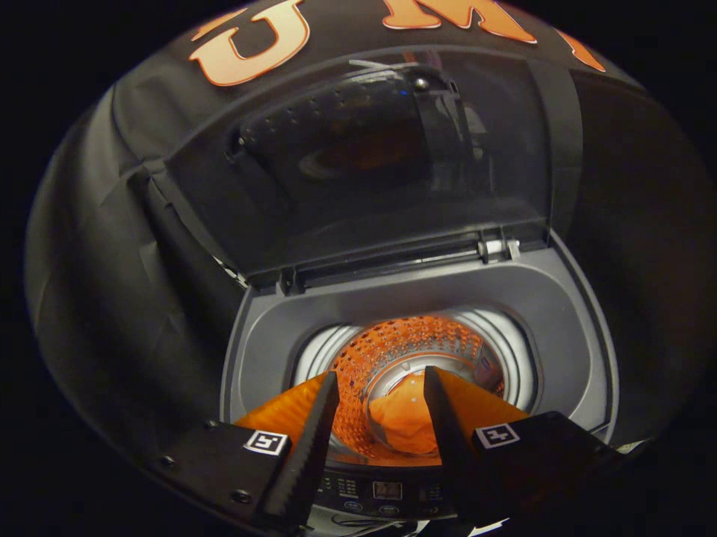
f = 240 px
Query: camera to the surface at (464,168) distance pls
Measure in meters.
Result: Roughly 0.17 m from the viewpoint.
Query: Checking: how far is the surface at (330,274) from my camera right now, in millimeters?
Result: That's 278 mm.
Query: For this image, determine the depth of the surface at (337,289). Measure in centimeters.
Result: Looks like 26 cm.
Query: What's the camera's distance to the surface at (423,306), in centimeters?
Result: Somewhere near 26 cm.
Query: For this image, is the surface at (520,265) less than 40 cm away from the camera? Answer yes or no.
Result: yes
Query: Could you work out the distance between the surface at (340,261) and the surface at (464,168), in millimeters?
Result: I'd say 163 mm.
